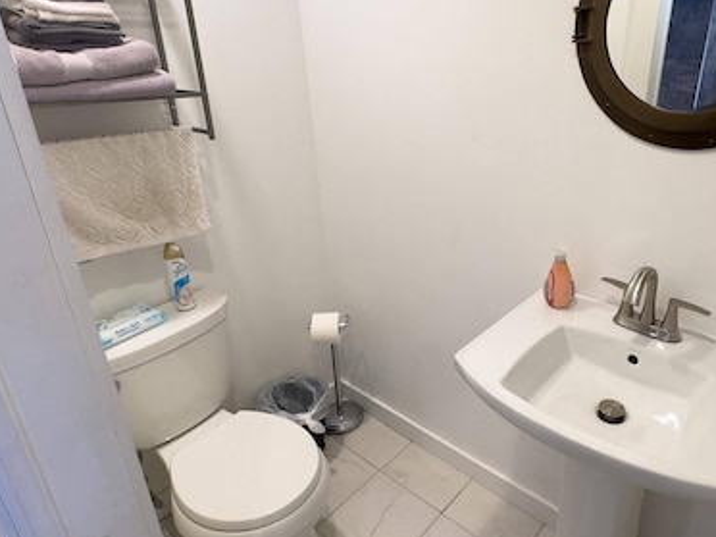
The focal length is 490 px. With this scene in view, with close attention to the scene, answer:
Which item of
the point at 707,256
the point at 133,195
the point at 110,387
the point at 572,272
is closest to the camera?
the point at 110,387

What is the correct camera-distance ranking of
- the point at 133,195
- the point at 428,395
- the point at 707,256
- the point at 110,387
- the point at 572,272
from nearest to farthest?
1. the point at 110,387
2. the point at 707,256
3. the point at 572,272
4. the point at 133,195
5. the point at 428,395

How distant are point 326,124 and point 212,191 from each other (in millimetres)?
438

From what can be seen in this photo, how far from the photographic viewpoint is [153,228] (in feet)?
4.95

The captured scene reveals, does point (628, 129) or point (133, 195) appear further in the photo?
point (133, 195)

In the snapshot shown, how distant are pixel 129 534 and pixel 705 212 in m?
1.18

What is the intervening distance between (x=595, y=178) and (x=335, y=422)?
1.45 m

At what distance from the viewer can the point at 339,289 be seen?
2020 millimetres

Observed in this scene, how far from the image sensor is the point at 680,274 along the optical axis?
3.20ft

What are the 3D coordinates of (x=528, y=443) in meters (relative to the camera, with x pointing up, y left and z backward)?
(-0.56, -0.55, -1.49)

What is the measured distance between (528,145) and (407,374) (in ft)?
3.35

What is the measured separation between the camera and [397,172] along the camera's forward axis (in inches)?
61.8

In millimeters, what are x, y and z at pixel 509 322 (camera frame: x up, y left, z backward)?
(-130, -369, -1121)

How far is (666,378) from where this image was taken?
95 centimetres

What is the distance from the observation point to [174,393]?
1.50 metres

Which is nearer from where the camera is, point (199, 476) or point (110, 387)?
point (110, 387)

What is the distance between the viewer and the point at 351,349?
6.87 feet

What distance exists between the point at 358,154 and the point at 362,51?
325 millimetres

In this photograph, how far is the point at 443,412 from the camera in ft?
5.82

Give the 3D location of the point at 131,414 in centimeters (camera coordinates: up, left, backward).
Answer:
(-39, 57, -144)

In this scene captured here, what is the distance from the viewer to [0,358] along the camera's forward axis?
2.09 ft

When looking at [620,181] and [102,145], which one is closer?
[620,181]

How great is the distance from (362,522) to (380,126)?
4.24ft
